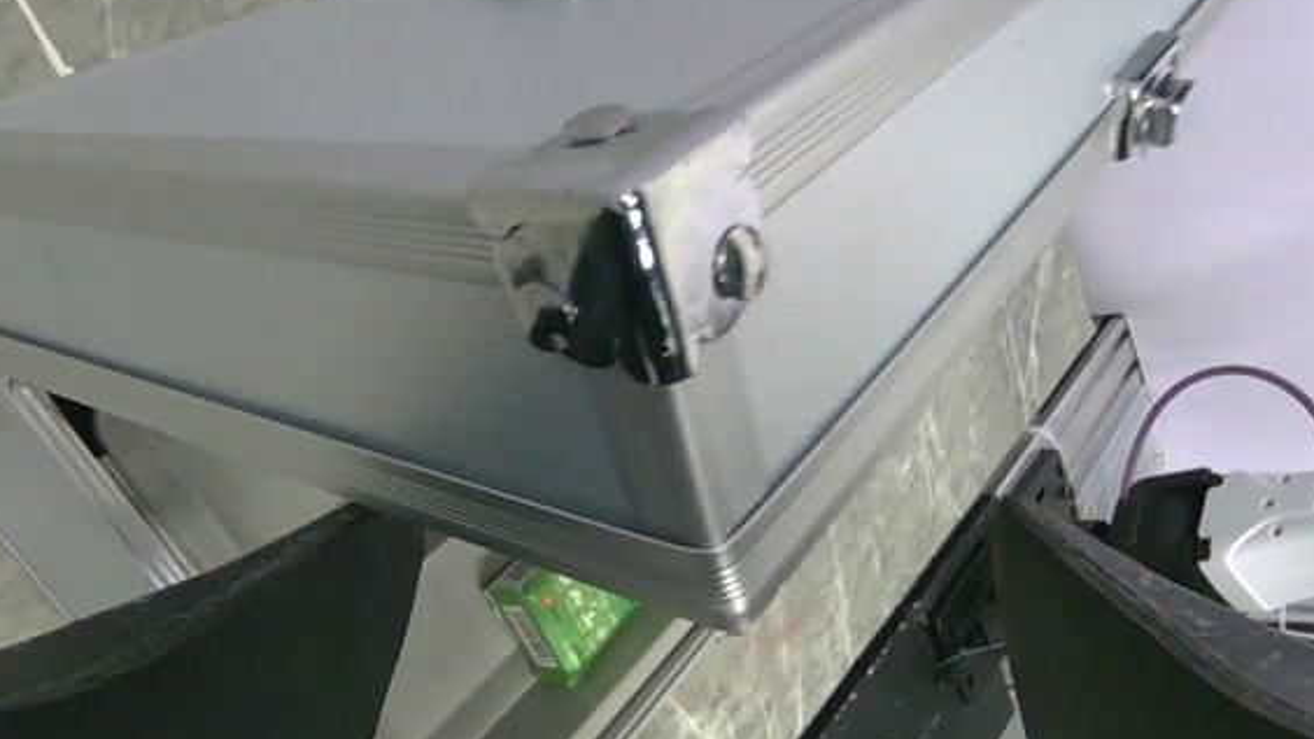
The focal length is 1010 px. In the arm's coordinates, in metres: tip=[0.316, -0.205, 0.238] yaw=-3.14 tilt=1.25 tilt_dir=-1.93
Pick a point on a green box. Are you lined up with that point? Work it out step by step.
Green box: at (562, 616)
Spot straight below the gripper: (177, 555)
Gap right in the image ~ 0.072 m
Gap up in the image ~ -0.016 m
Image right, in the arm's axes = (cos(yaw), sin(yaw)) = (cos(-3.14), sin(-3.14)) = (-1.000, -0.002)
Image up, in the arm's axes = (-sin(yaw), cos(yaw)) = (0.002, -1.000)
Move = gap right * image right + gap up * image up = 0.072 * (-1.000, -0.002) + (-0.016) * (0.002, -1.000) = (-0.072, 0.016) m
Target = tip + move = (0.316, -0.205) + (-0.072, 0.016) = (0.244, -0.189) m
Distance to move = sqrt((-0.072)**2 + 0.016**2) = 0.074 m
Lined up (within 0.02 m)? 0.074 >= 0.02, so no
